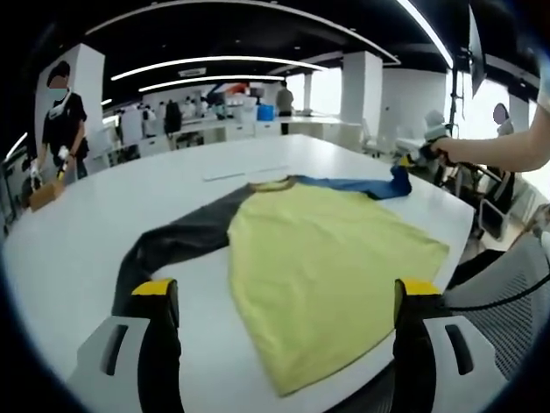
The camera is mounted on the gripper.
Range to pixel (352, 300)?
19.2 cm
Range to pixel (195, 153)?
85.5 cm
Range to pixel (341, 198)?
41.0 cm
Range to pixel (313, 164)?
65.1 cm
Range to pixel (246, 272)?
23.7 cm
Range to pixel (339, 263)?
24.6 cm
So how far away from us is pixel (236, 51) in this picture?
351.6 cm
